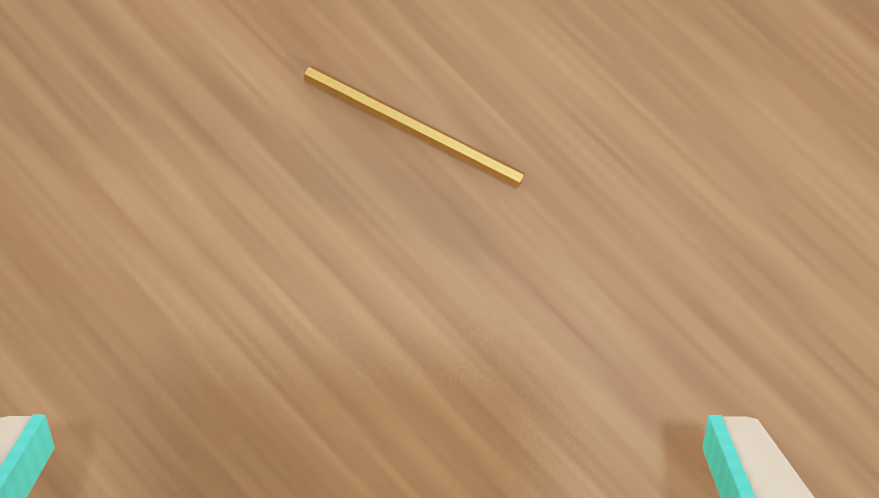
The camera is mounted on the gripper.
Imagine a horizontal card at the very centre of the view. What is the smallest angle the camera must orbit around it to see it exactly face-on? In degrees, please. About 11°
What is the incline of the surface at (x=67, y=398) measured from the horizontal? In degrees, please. About 0°
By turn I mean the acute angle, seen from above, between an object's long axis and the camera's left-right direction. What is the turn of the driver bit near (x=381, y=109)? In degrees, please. About 28°
